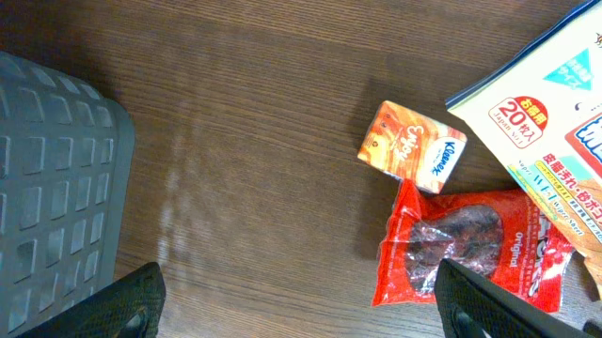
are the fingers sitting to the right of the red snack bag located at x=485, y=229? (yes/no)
no
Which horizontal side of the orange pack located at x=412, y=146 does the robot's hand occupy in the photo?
left
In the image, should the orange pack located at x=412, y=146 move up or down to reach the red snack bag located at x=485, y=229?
down
